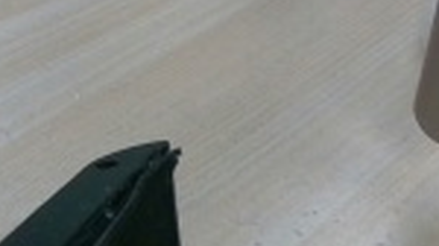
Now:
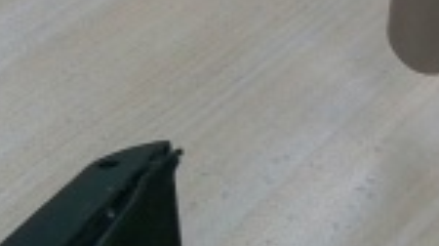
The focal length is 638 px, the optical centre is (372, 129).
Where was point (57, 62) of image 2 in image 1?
[107, 112]
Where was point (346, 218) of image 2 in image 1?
out of view
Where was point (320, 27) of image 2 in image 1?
[347, 93]
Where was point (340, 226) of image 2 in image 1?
out of view
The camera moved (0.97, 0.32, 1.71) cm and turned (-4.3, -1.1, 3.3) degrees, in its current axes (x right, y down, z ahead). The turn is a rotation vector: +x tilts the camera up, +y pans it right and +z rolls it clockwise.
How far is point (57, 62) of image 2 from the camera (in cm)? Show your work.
Match in image 1: (107, 112)
Lens distortion: small
Without the rotation = (107, 112) rotated by (4.3, 1.1, -3.3) degrees = (118, 79)
Disparity in x = 118 - 57 = 61 px
Pixels from centre = 118 - 372 = -254 px
Depth = (focal length · move right - pixels from centre · move ahead) / disparity = (638 · 0.97 - (-254) · 1.71) / 61 = (618.86 - (-434.34)) / 61 = 1053.2 / 61 = 17.3 cm
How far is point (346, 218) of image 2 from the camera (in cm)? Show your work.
Match in image 1: out of view, so can't triangulate
Depth by eye ≈ 14.8 cm
